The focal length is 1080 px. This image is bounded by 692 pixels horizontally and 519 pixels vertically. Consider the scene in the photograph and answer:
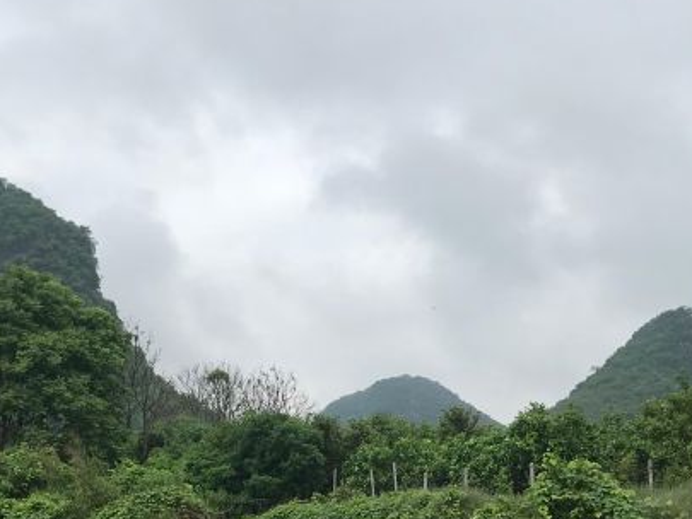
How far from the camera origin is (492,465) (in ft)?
113

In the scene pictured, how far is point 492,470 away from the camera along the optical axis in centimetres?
3441

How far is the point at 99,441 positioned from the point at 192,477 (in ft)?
13.8

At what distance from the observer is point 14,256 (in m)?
77.6

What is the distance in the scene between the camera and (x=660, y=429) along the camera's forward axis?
1265 inches

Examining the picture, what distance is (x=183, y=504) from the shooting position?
3504 centimetres

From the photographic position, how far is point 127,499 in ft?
112

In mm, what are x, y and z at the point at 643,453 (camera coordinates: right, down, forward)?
(9317, 6158, 34847)

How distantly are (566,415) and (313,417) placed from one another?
1704 centimetres

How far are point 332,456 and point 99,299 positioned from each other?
3596 centimetres

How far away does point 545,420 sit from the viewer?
33580 mm

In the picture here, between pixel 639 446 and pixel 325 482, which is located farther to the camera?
pixel 325 482

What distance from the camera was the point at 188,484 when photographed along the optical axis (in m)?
39.8

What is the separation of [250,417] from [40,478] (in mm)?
10306

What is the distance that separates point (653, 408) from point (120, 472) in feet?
59.5

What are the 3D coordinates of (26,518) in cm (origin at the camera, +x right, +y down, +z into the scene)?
(-1085, 879, 3542)

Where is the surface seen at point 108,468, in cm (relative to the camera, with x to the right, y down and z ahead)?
(-963, 848, 4277)

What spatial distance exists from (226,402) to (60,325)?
74.7 feet

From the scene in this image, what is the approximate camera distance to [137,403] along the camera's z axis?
6115cm
